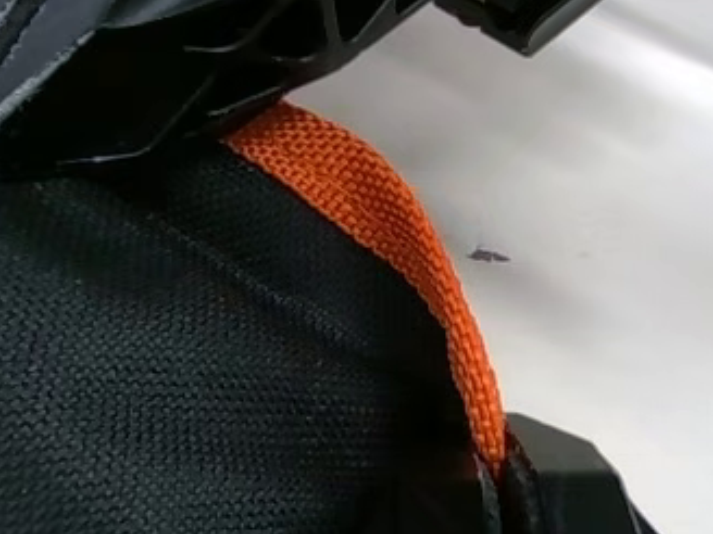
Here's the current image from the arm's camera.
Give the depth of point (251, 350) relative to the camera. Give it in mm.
It's about 98 mm away.

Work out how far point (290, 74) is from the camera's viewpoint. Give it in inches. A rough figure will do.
About 4 in from the camera.

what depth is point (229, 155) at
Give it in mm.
Close to 109 mm.

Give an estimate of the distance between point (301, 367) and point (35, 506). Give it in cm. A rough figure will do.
Somewhere around 3 cm.

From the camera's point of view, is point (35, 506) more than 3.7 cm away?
yes

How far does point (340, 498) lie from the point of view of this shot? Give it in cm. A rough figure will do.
It's about 9 cm away.

